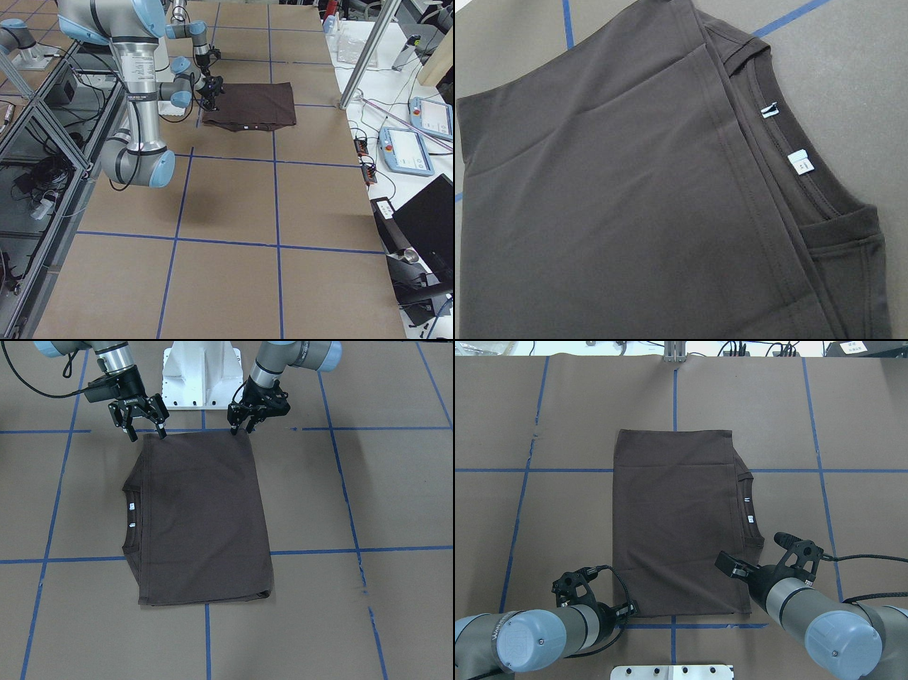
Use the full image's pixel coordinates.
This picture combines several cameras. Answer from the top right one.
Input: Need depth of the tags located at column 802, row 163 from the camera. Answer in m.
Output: Roughly 0.283 metres
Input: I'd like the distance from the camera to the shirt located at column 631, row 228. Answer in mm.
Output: Roughly 331 millimetres
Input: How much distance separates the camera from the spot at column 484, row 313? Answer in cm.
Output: Roughly 36.8 centimetres
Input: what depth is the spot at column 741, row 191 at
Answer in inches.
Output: Roughly 11.7 inches
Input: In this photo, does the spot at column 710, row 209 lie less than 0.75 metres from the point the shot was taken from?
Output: Yes
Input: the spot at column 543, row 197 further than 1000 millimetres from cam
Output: No
